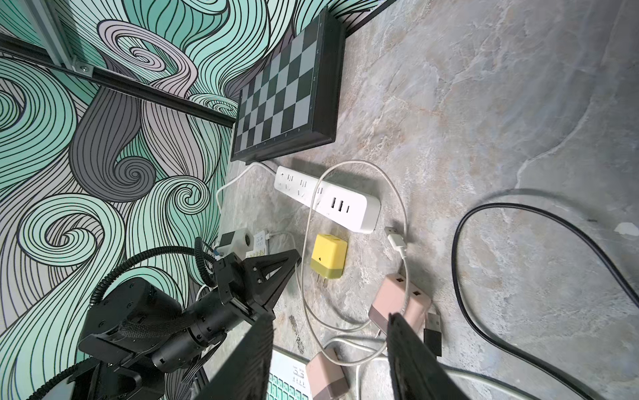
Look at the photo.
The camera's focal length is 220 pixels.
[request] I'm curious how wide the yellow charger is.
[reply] About 1.7 inches
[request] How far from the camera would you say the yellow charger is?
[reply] About 10.9 inches
